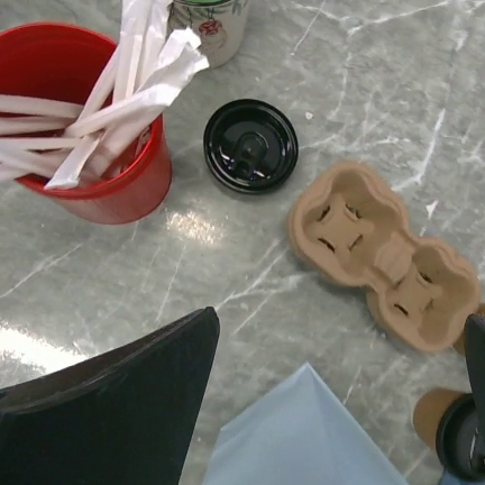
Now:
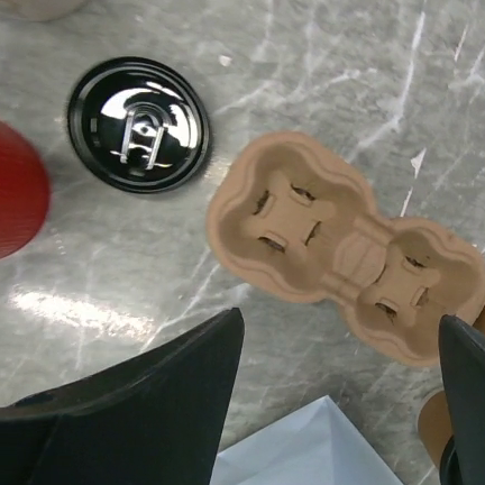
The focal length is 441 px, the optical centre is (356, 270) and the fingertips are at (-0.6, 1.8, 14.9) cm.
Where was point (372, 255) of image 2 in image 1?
[402, 259]
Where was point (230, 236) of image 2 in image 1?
[306, 228]
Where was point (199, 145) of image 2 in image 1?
[286, 168]
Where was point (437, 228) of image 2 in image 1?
[448, 247]
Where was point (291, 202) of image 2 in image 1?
[344, 217]
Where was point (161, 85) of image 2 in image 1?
[269, 122]
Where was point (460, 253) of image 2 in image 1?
[463, 269]
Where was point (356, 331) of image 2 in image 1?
[386, 316]
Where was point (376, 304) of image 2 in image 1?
[395, 305]
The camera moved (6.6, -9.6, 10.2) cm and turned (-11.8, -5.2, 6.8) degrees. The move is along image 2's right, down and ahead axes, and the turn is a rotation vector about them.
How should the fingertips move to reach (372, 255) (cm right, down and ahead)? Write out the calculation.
Same point in image 1: (402, 259)
Lens distortion: small
With the camera's turn undone = (402, 259) rotated by (11.8, 5.2, -6.8) degrees = (438, 158)
Disparity in y = 158 - 255 = -97 px
Pixels from centre = 158 - 270 = -112 px
Depth = (focal length * move down - pixels from centre * move ahead) / disparity = (441 * (-9.6) - (-112) * 10.2) / (-97) = (-4233.6 - (-1142.4)) / (-97) = -3091.2 / (-97) = 31.9 cm
Right of the camera = (x - centre x) * depth / focal length = (372 - 356) * 31.9 / 441 = 1.2 cm
Down from the camera = (y - centre y) * depth / focal length = (255 - 270) * 31.9 / 441 = -1.1 cm
From the fingertips = (right, down, depth) - fingertips = (1.2, -1.1, 31.9) - (-0.6, 1.8, 14.9) = (1.8, -2.9, 17.0) cm
Would closing now pinch that exact spot? no
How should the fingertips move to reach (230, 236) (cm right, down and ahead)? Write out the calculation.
Same point in image 1: (306, 228)
Lens distortion: small
With the camera's turn undone = (306, 228) rotated by (11.8, 5.2, -6.8) degrees = (335, 138)
Disparity in x = 335 - 230 = 105 px
Pixels from centre = 335 - 356 = -21 px
Depth = (focal length * move right - pixels from centre * move ahead) / disparity = (441 * 6.6 - (-21) * 10.2) / 105 = (2910.6 - (-214.2)) / 105 = 3124.8 / 105 = 29.8 cm
Right of the camera = (x - centre x) * depth / focal length = (230 - 356) * 29.8 / 441 = -8.5 cm
Down from the camera = (y - centre y) * depth / focal length = (236 - 270) * 29.8 / 441 = -2.3 cm
From the fingertips = (right, down, depth) - fingertips = (-8.5, -2.3, 29.8) - (-0.6, 1.8, 14.9) = (-7.9, -4.1, 14.9) cm
Would closing now pinch that exact spot? no
